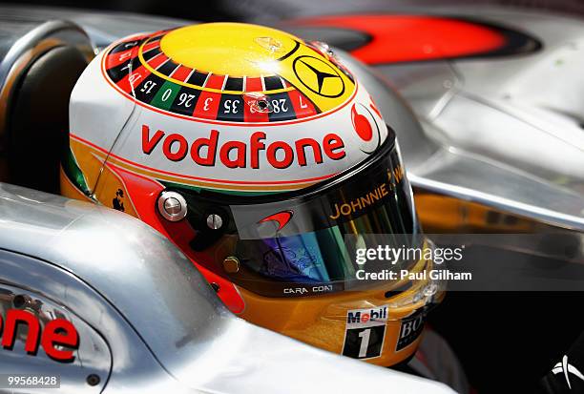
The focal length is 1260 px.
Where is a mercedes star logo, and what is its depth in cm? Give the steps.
Pixel: (319, 76)
Opposite edges: (294, 60), (344, 92)
Span in the image = √((344 − 294)² + (92 − 60)²) = 59 px
Actual span ≈ 4.5 cm
Distance from the camera = focal length × actual span / span in the image = 1260 × 4.5 / 59 = 96.1 cm
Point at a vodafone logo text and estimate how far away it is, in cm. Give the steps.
Pixel: (241, 150)
Opposite edges: (142, 146), (344, 154)
Span in the image = √((344 − 142)² + (154 − 146)²) = 202 px
Actual span ≈ 14.7 cm
Distance from the camera = focal length × actual span / span in the image = 1260 × 14.7 / 202 = 91.7 cm
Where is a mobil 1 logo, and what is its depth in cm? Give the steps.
Pixel: (365, 332)
Opposite edges: (354, 358), (375, 308)
Span in the image = √((375 − 354)² + (358 − 308)²) = 54 px
Actual span ≈ 4.1 cm
Distance from the camera = focal length × actual span / span in the image = 1260 × 4.1 / 54 = 95.7 cm
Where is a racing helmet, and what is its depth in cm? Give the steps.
Pixel: (258, 177)
Opposite edges: (103, 51), (424, 315)
Span in the image = √((424 − 103)² + (315 − 51)²) = 416 px
Actual span ≈ 30.7 cm
Distance from the camera = focal length × actual span / span in the image = 1260 × 30.7 / 416 = 93.0 cm
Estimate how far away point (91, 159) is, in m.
0.948
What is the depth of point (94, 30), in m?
1.264
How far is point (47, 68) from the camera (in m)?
1.012
